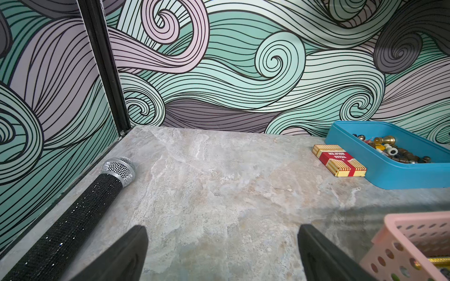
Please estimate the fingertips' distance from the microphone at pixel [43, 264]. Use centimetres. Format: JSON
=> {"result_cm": 19.8}
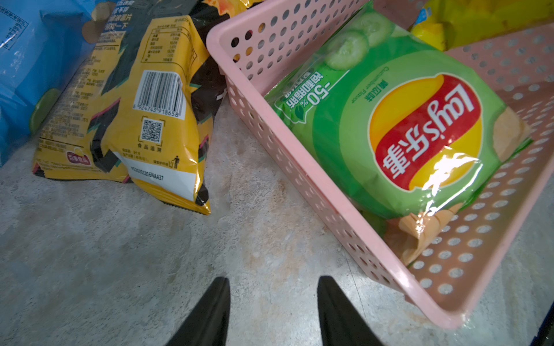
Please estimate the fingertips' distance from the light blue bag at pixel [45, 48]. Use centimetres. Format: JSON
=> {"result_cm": 25.5}
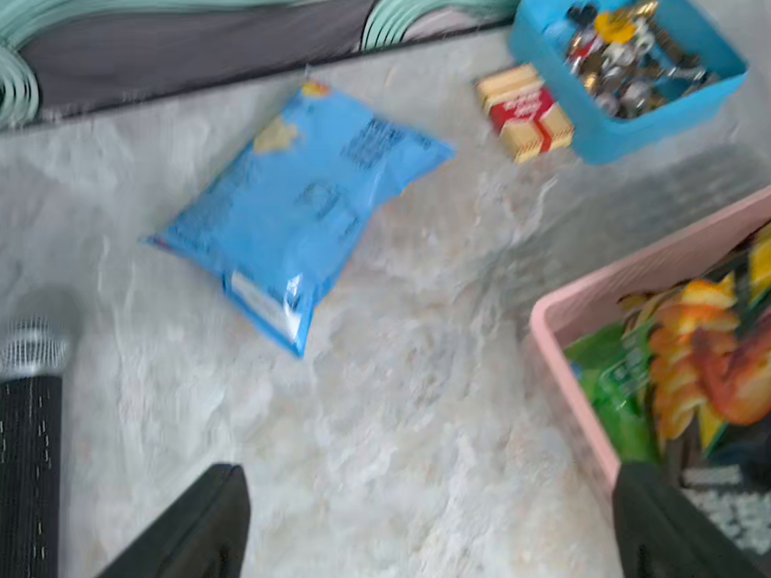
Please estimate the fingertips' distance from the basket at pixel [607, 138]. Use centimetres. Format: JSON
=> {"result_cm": 40.5}
